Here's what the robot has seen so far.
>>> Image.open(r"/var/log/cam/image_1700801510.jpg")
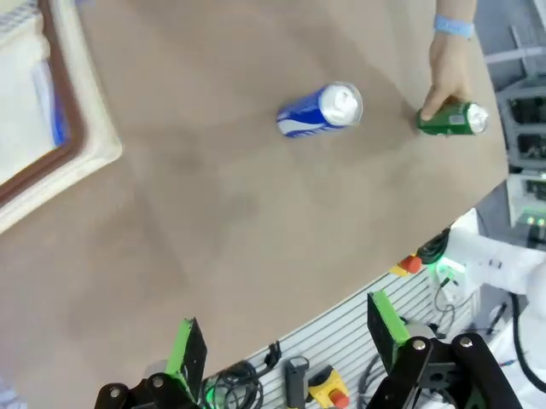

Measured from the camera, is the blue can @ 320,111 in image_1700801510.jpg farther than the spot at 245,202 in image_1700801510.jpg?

nope

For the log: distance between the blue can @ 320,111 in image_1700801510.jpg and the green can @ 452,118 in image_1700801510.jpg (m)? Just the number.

0.263

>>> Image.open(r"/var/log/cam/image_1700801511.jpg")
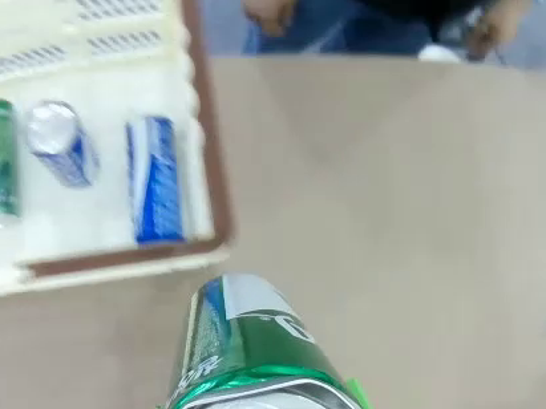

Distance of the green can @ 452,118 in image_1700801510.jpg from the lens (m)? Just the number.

0.419

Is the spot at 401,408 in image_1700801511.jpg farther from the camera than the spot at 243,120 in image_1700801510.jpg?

yep

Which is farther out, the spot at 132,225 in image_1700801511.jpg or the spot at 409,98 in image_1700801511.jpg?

spot at 409,98 in image_1700801511.jpg

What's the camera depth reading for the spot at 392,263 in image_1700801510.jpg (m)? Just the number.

0.547

